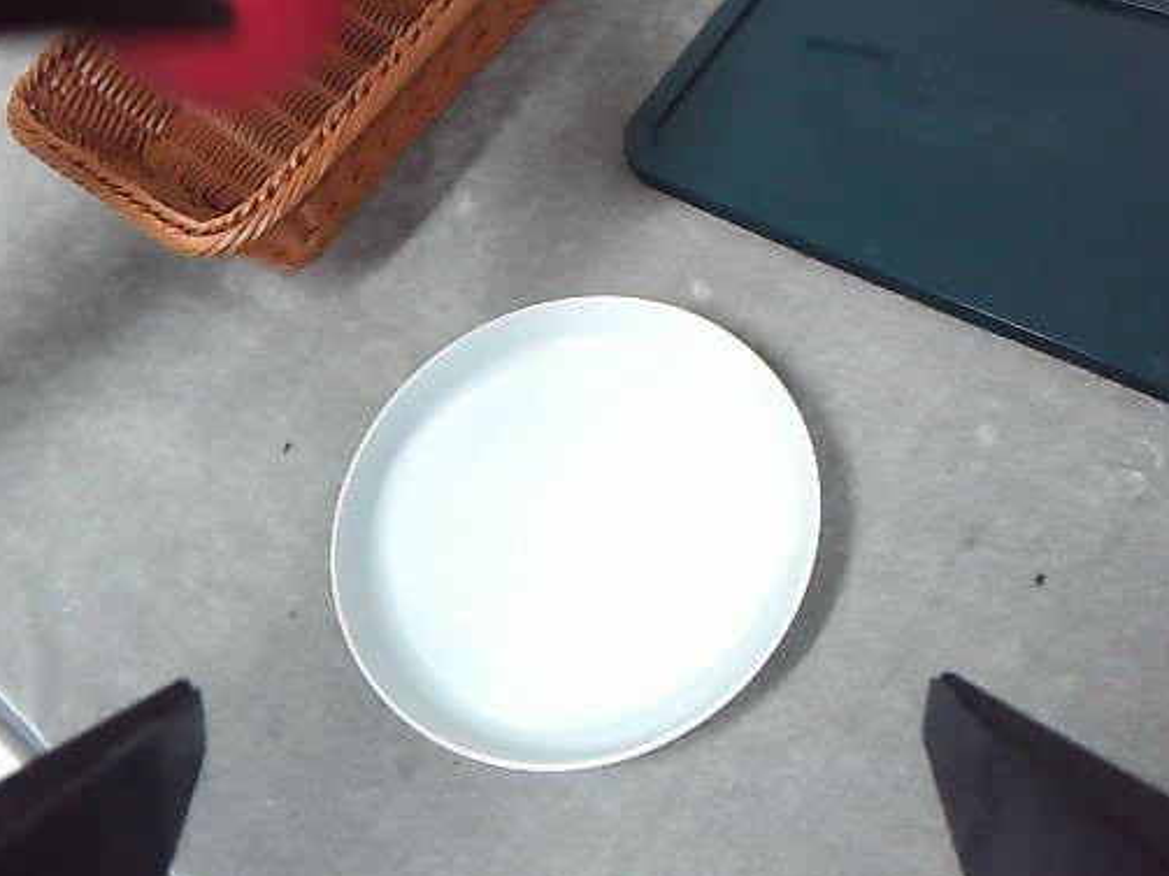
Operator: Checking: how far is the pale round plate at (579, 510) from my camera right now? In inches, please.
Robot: 15.7 in
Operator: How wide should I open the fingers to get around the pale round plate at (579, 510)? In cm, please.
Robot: 18.4 cm
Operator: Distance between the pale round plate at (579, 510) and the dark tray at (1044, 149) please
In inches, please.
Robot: 8.9 in
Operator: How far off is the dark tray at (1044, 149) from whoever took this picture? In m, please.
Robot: 0.407 m
